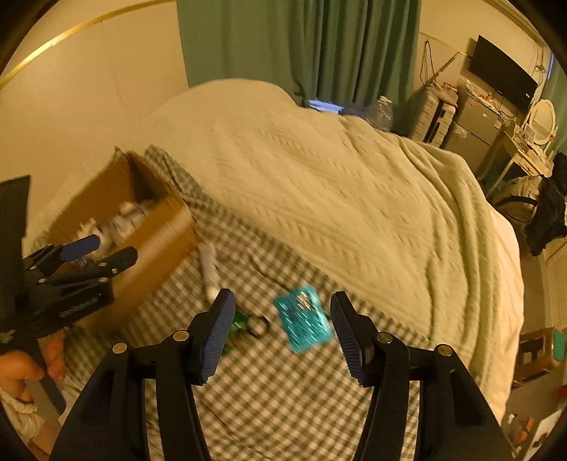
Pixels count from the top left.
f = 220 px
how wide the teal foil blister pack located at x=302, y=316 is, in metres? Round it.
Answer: 0.07 m
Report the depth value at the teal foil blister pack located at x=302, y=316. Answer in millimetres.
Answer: 325 mm
